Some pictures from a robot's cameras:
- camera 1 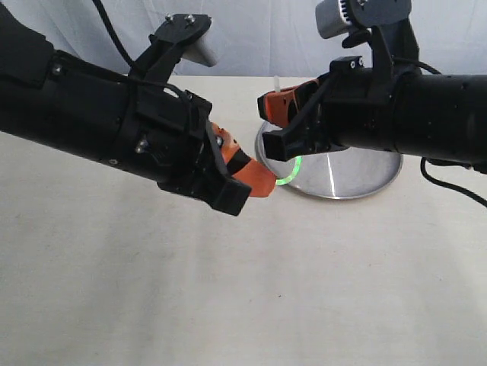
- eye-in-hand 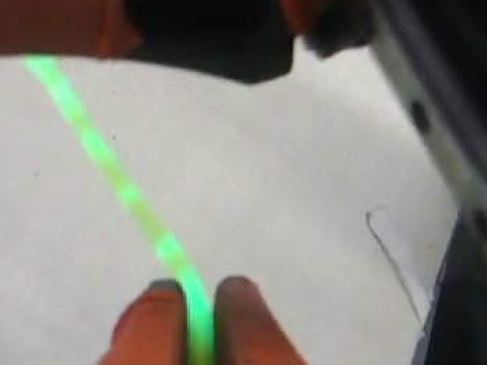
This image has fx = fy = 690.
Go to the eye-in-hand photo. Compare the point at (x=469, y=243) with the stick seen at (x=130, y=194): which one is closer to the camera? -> the stick seen at (x=130, y=194)
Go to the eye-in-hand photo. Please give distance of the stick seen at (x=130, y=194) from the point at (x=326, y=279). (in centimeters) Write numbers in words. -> thirteen centimetres
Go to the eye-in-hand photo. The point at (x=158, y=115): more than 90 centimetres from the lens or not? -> no
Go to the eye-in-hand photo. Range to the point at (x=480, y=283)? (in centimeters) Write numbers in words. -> forty-four centimetres
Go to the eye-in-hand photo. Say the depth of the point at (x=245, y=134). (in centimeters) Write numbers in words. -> forty-four centimetres
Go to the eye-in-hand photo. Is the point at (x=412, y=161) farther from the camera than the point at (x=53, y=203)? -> yes
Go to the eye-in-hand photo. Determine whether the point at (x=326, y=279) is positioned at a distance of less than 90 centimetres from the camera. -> yes
